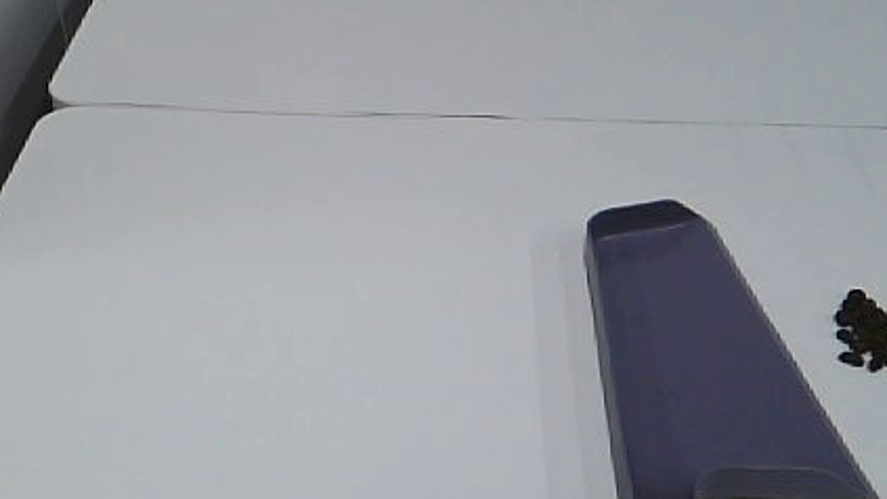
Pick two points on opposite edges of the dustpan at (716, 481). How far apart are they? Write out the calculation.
Actual size ≈ 11.0 cm
Edge pixels: (619, 495), (853, 463)
Apparent size = √((853 - 619)² + (495 - 463)²) = 236 px
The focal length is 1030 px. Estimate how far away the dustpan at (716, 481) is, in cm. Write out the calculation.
Distance from the camera = focal length × actual size / apparent size = 1030 × 11.0 / 236 = 48.0 cm
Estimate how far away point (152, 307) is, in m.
0.55
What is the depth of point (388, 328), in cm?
54.0
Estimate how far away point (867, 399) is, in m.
0.51
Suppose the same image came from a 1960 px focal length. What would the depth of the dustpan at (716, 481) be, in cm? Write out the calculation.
Distance from the camera = focal length × actual size / apparent size = 1960 × 11.0 / 236 = 91.4 cm
